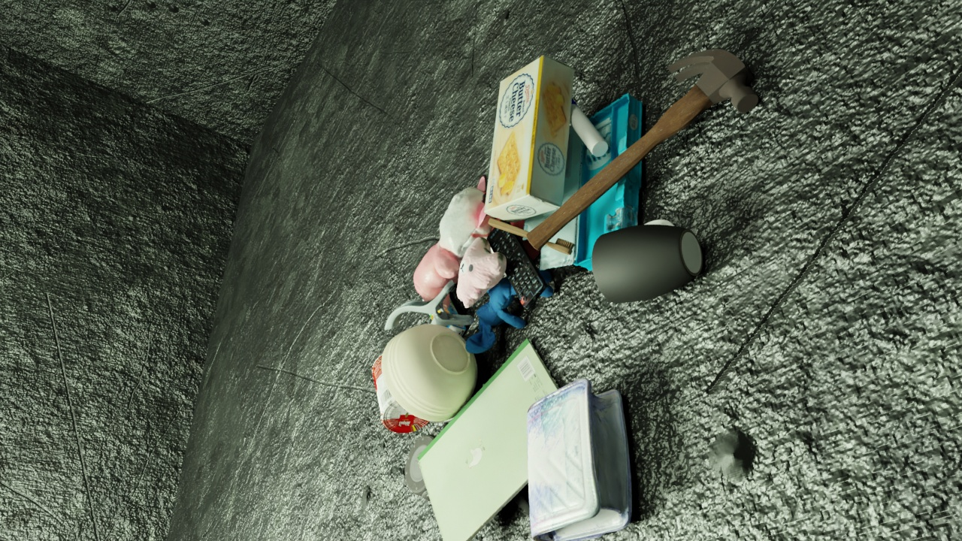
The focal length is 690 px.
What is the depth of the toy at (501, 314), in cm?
100.3
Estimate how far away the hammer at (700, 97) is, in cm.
83.9
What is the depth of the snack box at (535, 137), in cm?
95.2
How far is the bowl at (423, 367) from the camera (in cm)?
101.4
